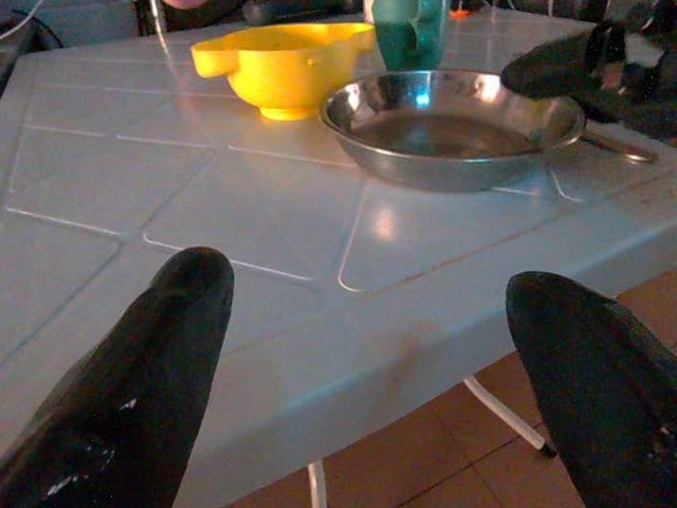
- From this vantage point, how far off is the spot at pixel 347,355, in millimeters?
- That's 158 millimeters.
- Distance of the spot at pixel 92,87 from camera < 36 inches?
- Yes.
